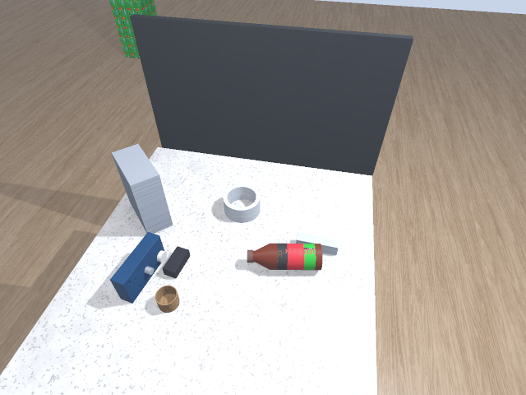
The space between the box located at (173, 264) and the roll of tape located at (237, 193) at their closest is 14.6 cm.
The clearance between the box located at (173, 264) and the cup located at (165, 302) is 3.7 cm.
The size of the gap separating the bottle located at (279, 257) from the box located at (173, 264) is 13.9 cm.
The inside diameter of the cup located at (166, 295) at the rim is 4.3 cm.
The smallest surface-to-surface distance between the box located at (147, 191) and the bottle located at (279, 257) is 22.3 cm.
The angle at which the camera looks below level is 45 degrees.
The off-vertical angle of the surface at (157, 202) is 0 degrees.
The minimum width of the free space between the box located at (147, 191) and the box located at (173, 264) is 8.9 cm.
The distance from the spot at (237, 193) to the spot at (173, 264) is 26.8 cm.
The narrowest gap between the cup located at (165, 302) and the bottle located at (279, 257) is 16.4 cm.
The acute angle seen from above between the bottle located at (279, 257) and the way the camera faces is 90 degrees.
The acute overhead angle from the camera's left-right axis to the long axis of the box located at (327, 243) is 14 degrees.
